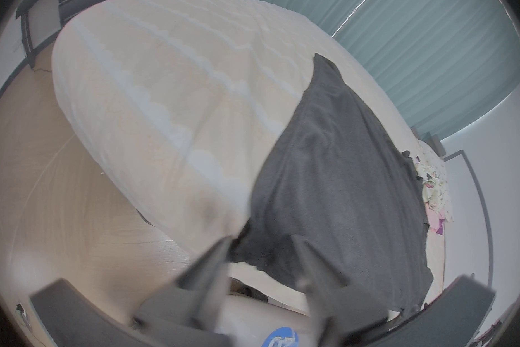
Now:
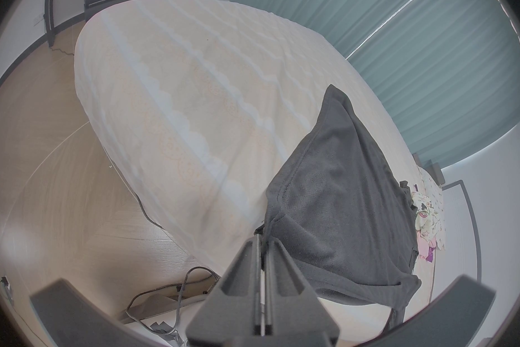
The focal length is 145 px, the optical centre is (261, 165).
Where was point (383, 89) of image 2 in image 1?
[372, 66]
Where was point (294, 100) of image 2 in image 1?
[273, 67]
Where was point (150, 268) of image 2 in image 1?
[153, 271]
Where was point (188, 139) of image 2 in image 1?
[148, 111]
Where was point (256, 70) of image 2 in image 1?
[228, 41]
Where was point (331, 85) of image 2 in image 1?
[316, 54]
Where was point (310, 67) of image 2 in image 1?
[290, 39]
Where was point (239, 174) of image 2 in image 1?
[208, 141]
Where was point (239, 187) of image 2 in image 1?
[208, 156]
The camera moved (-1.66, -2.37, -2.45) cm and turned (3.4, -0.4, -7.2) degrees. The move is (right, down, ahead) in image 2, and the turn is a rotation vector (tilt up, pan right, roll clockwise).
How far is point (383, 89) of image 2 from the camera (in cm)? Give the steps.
Same point in image 1: (372, 66)
Lens distortion: too large to triangulate
Depth by eye ≈ 106.6 cm
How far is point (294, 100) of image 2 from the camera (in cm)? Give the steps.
Same point in image 1: (273, 67)
Lens distortion: too large to triangulate
Depth by eye ≈ 21.7 cm
